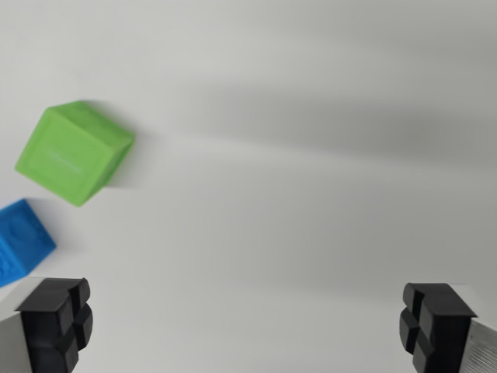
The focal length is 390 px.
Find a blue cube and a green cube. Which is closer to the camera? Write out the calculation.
Blue cube: at (26, 244), depth ≈ 32.6 cm
Green cube: at (73, 153), depth ≈ 28.2 cm
Comparison: 28.2 < 32.6
Closer: green cube
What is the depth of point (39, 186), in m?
0.344
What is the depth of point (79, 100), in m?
0.323
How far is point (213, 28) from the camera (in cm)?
30.7
